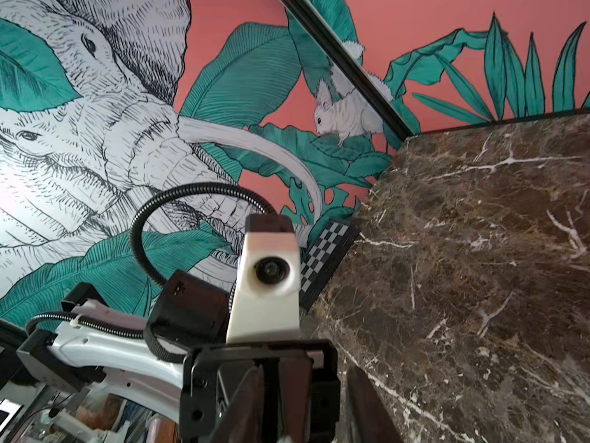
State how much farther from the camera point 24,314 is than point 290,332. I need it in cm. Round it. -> It's 50 cm farther away.
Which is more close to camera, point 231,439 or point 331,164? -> point 231,439
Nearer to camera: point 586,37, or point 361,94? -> Point 586,37 sits closer.
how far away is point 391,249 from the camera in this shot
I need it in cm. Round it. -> About 59 cm from the camera.
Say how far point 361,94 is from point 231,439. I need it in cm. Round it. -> About 87 cm.
